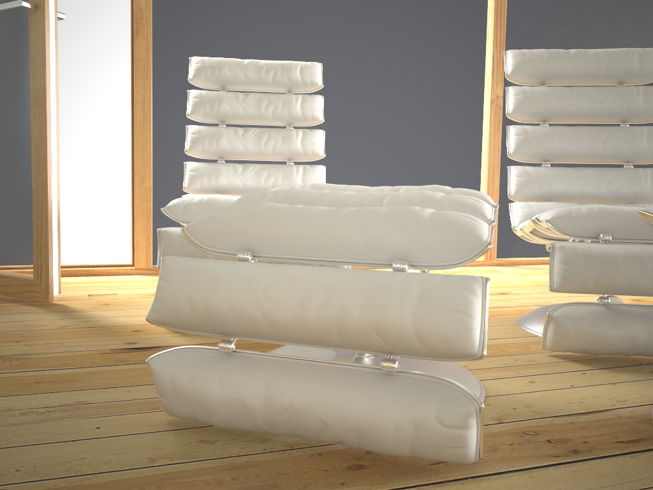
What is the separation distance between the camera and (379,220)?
96cm

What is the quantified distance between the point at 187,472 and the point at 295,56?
7.64ft

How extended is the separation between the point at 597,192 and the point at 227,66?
1.51 m

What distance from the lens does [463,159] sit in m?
3.15

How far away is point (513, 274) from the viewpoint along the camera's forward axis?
9.54 feet

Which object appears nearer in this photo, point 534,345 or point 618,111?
point 534,345

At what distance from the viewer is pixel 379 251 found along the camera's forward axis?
0.95m

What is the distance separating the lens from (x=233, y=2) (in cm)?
271

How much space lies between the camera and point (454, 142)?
3.12m

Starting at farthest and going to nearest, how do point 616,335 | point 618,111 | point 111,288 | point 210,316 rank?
point 111,288 → point 618,111 → point 616,335 → point 210,316

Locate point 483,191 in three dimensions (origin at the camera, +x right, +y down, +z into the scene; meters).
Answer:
(0.89, -0.21, 3.20)

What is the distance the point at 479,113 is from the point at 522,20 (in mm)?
593

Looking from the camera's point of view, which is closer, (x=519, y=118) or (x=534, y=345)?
(x=534, y=345)

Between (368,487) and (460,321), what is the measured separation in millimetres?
273

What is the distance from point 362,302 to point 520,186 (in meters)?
1.33

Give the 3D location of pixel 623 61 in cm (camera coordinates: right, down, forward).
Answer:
(108, -61, 206)

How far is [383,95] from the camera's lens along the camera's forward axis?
2978 millimetres

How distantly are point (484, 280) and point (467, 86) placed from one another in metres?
2.50

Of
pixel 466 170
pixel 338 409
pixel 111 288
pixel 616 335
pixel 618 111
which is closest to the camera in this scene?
pixel 338 409

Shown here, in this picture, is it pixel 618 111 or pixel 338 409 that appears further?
pixel 618 111

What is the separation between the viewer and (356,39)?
2912 mm

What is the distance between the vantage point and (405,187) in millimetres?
1289

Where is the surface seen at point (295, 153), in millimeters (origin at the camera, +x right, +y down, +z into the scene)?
(-126, -305, 2311)
